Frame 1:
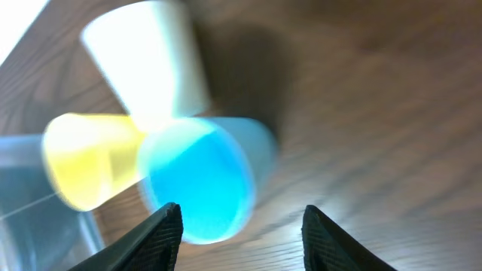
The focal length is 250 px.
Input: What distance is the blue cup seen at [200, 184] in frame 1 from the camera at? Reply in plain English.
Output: Looks like 186 millimetres.
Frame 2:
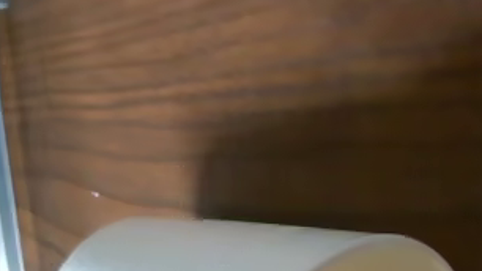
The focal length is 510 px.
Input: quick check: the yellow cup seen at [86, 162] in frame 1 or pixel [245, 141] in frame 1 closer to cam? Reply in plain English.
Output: That's pixel [245, 141] in frame 1.
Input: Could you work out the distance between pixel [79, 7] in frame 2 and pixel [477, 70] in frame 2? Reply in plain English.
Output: Just about 137 millimetres.
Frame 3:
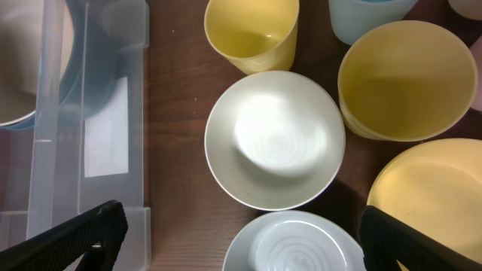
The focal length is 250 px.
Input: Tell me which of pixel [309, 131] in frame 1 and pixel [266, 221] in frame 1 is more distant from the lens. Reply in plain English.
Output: pixel [266, 221] in frame 1
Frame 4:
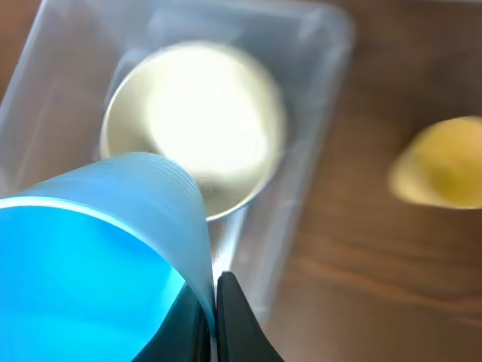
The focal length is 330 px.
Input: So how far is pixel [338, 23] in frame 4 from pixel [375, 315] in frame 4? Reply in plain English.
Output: Around 327 millimetres.
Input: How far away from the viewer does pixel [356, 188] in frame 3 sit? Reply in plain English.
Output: Pixel [356, 188] in frame 3 sits about 222 millimetres away.
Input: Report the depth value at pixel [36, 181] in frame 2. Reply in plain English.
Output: Estimated at 236 millimetres.
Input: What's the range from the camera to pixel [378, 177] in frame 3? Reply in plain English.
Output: It's about 179 millimetres away.
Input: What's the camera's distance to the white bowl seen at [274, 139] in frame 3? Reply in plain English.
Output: Depth: 249 millimetres.
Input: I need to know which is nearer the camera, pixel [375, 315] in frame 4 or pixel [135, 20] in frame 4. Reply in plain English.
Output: Pixel [375, 315] in frame 4 is in front.
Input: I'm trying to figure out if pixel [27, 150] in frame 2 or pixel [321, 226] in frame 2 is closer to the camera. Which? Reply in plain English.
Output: Going with pixel [321, 226] in frame 2.
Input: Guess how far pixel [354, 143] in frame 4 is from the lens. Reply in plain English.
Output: Estimated at 375 millimetres.
